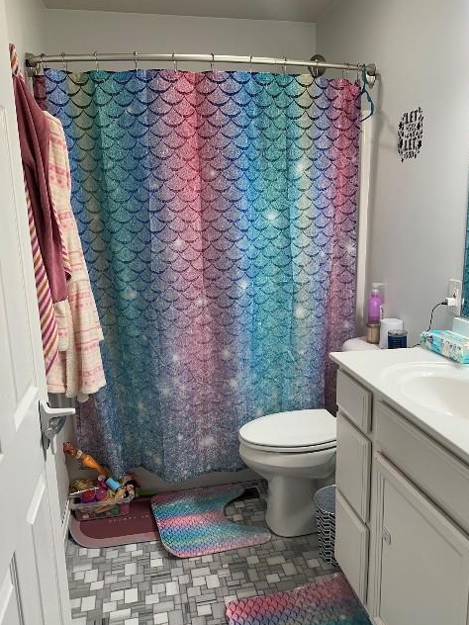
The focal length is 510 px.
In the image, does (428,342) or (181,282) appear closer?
(428,342)

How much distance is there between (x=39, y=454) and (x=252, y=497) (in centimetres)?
161

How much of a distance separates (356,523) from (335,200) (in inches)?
56.7

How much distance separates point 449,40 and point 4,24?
4.69 ft

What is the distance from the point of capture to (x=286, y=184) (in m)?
2.33

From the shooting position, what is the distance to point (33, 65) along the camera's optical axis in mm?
2046

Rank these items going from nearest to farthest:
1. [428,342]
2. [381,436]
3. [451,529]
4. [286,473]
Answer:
[451,529] < [381,436] < [428,342] < [286,473]

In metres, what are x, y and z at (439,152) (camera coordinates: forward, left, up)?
(1.87, -0.75, 0.59)

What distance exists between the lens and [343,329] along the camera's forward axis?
8.36 ft

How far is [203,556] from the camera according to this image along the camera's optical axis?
7.07ft

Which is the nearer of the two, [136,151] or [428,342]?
[428,342]

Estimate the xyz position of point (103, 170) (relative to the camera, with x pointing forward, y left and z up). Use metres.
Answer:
(2.21, 0.56, 0.60)

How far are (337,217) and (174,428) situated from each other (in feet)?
4.18

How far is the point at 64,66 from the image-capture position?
2.43 meters

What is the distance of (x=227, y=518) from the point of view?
240 cm

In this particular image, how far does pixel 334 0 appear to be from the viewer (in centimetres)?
253

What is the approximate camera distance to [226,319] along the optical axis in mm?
2408

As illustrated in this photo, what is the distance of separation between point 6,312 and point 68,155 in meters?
1.36

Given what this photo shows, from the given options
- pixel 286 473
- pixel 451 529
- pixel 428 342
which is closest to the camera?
pixel 451 529

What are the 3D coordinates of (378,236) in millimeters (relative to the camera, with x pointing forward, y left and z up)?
(2357, -664, 349)

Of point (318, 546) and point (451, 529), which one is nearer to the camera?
point (451, 529)

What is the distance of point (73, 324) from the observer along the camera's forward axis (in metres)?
2.01

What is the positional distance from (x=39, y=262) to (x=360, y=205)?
1484mm
